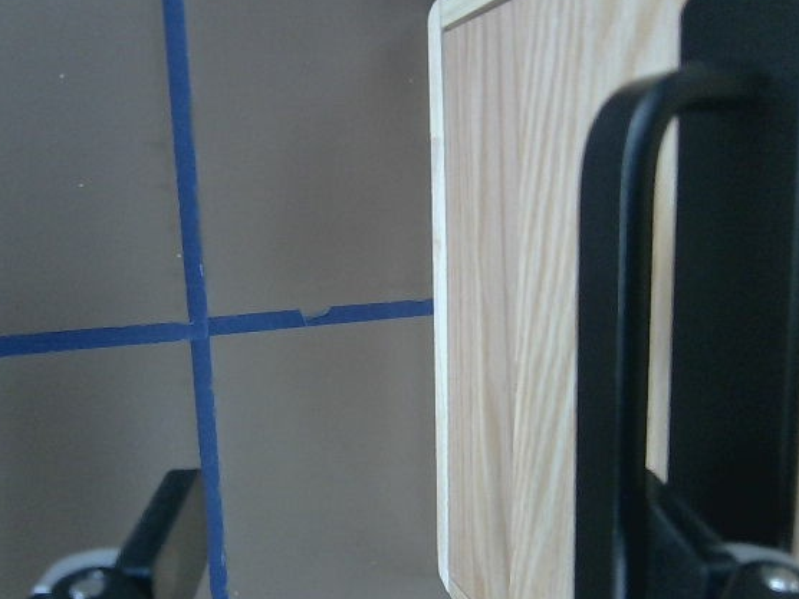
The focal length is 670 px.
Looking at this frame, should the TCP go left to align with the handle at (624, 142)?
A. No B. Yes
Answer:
A. No
